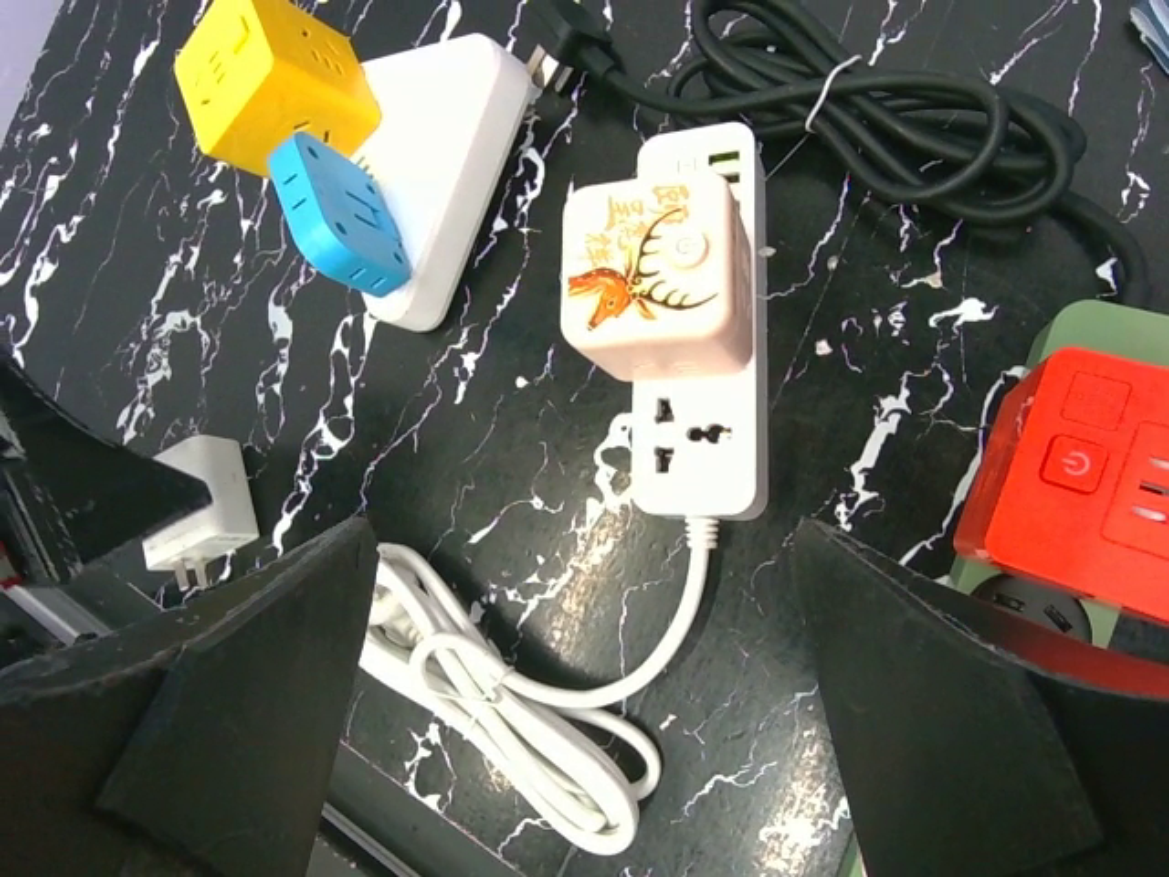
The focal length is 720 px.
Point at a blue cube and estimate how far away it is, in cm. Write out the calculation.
Location: (340, 209)
Opposite edges: (296, 134), (376, 294)
Size in the image = sqrt((376 - 296)^2 + (294 - 134)^2) = 179 px
True size ≈ 7.0 cm
Distance from the camera = focal length * true size / size in the image = 720 * 7.0 / 179 = 28.2 cm
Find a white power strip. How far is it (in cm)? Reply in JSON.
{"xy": [700, 450], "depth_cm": 27.4}
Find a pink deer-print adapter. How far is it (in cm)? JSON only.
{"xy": [654, 256], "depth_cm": 22.7}
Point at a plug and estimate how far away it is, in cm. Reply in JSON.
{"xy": [198, 521], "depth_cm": 35.9}
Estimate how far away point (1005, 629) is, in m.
0.089
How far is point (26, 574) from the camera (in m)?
0.278
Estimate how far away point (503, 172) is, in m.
0.359
